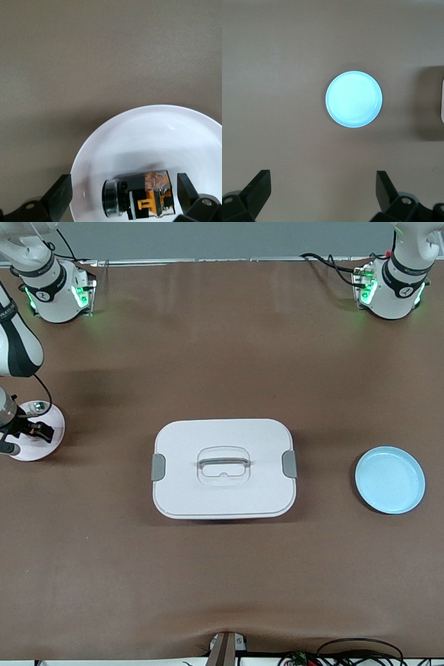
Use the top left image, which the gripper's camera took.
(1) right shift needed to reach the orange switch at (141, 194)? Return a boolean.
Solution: true
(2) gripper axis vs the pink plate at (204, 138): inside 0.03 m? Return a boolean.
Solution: false
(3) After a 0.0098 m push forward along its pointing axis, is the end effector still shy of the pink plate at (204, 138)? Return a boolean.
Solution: true
